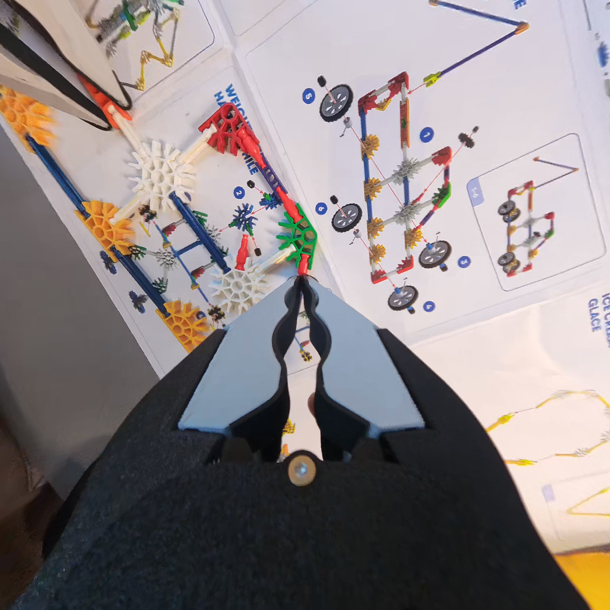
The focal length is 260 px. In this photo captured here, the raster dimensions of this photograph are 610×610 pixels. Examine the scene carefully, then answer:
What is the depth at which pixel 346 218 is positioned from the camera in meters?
0.15

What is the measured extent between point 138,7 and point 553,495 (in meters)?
0.38

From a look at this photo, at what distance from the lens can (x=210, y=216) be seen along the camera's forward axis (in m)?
0.16

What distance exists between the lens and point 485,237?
0.468ft

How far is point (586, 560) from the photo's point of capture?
178 millimetres

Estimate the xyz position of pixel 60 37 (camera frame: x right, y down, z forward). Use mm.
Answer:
(-106, -116, 111)

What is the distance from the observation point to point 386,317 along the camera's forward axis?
0.525ft

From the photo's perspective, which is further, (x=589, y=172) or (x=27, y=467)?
(x=27, y=467)

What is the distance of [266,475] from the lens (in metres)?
0.05

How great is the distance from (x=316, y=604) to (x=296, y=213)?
5.61 inches

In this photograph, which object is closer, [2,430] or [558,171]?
[558,171]

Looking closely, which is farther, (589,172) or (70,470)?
(70,470)

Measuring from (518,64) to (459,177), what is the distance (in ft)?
0.17

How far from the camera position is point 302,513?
0.05m

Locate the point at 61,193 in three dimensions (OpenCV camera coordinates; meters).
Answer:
(-0.153, -0.070, 0.161)

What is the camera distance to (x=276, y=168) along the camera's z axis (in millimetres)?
145

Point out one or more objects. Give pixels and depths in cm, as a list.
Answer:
- green connector (298,234): 15.1 cm
- red rod (303,264): 15.0 cm

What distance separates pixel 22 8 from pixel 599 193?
0.899ft
